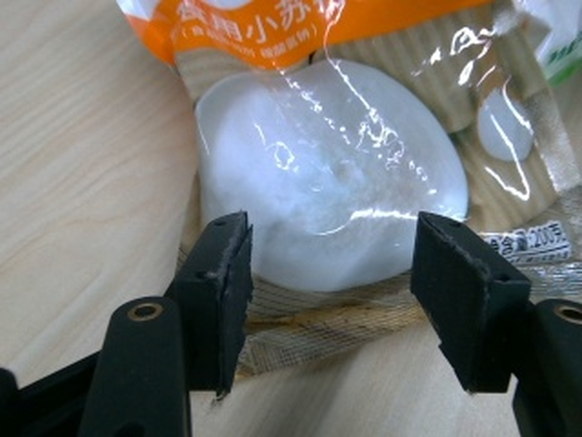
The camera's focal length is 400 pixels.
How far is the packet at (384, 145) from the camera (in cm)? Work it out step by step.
Physical span ≈ 12.7 cm
Edges: (195, 185), (555, 110)
Span in pixels = √((555 − 195)² + (185 − 110)²) = 368 px
Depth = focal length × physical span ÷ span in pixels = 400 × 12.7 ÷ 368 = 13.8 cm
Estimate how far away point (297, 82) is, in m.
0.144
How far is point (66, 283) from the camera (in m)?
0.135
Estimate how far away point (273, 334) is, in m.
0.123
